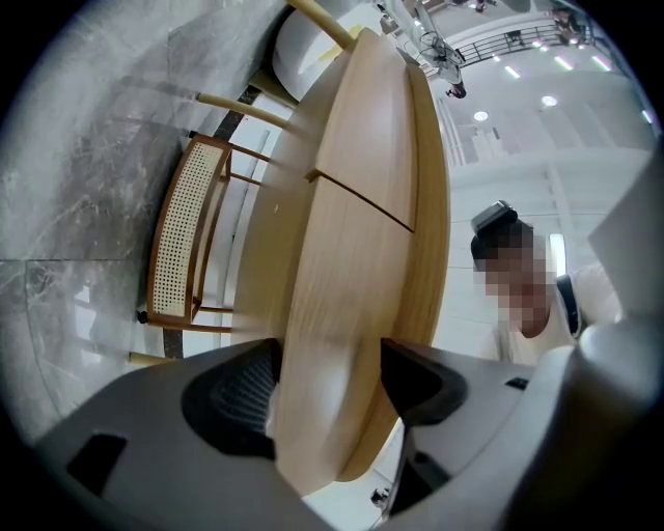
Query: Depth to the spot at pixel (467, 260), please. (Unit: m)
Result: 1.889 m
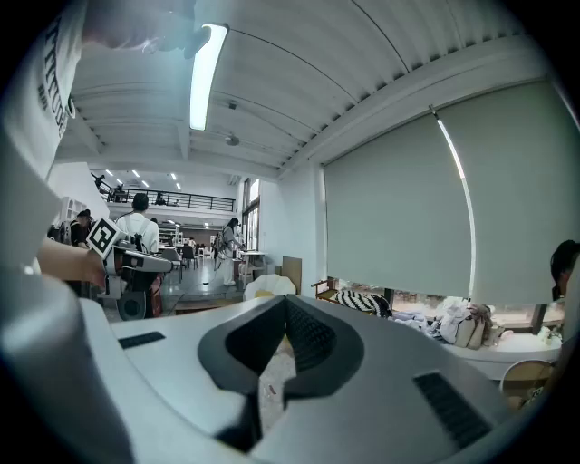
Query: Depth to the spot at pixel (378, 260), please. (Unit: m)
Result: 1.382 m
